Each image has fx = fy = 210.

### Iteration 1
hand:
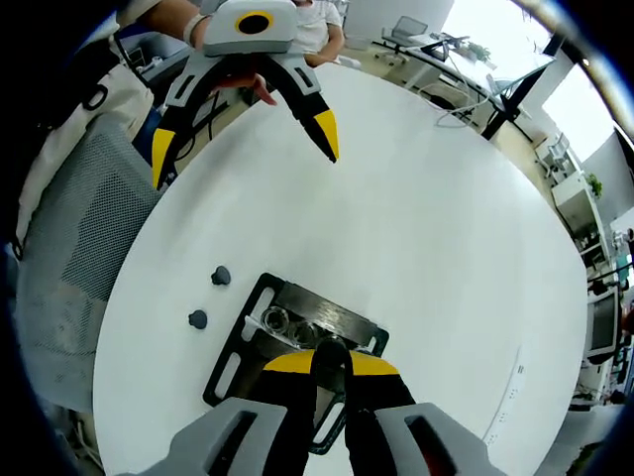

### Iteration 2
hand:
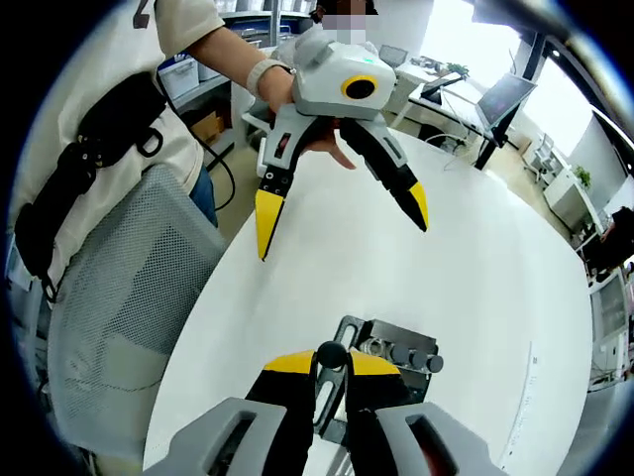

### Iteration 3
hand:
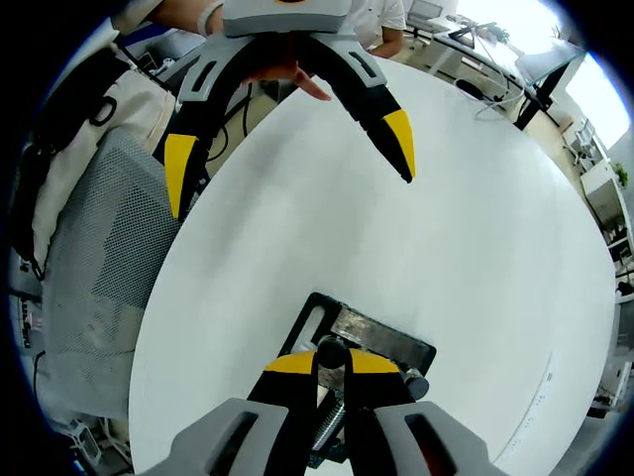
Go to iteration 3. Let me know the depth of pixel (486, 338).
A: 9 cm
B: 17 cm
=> B
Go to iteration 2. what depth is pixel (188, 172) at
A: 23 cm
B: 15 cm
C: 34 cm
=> A
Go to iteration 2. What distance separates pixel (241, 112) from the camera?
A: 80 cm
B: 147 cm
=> A
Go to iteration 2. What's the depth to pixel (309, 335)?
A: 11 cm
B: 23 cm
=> B
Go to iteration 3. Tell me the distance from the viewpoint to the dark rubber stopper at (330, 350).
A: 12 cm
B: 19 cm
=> A
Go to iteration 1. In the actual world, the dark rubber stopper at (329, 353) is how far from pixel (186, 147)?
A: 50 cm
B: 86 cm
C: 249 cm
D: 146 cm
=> D
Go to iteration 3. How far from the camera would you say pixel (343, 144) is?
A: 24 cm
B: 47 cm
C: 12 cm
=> A
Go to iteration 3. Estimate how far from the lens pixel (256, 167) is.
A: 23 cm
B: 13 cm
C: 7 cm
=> A
